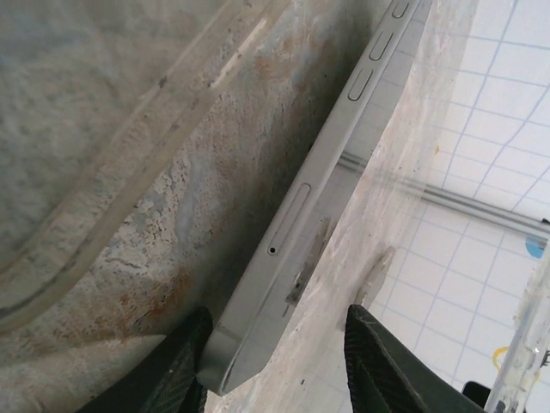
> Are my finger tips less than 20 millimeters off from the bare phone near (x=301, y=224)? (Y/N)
N.
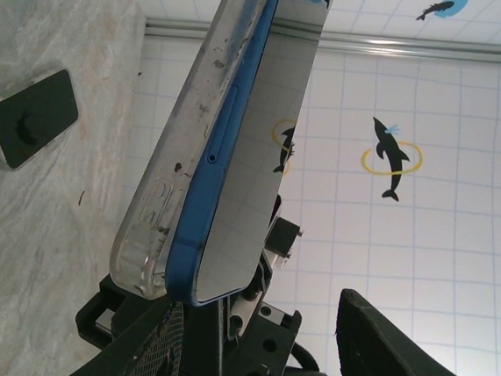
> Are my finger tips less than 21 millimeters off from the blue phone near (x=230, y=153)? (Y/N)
N.
